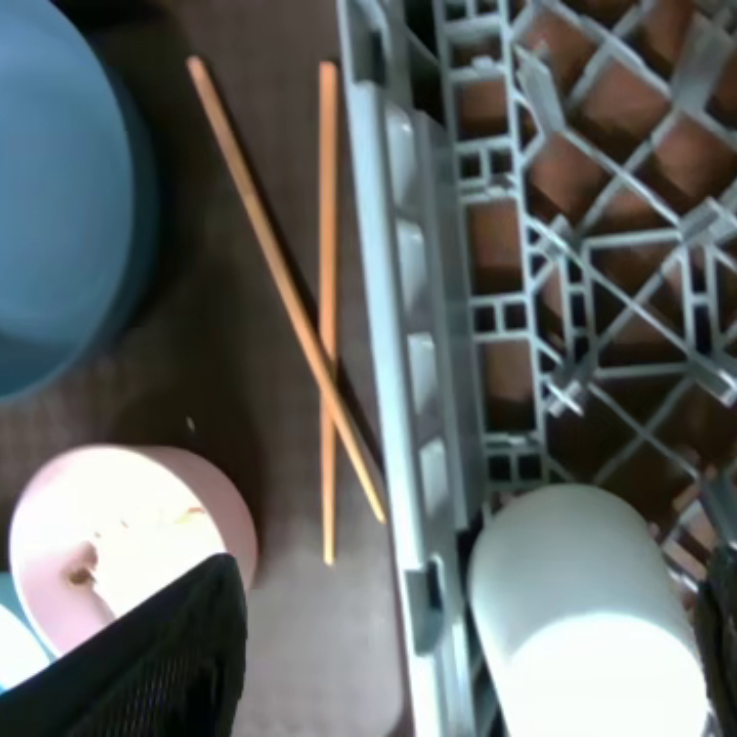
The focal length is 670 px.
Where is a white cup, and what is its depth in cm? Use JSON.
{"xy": [582, 625], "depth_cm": 18.2}
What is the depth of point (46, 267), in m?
0.35
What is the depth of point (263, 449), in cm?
33.6
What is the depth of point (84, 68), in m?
0.31
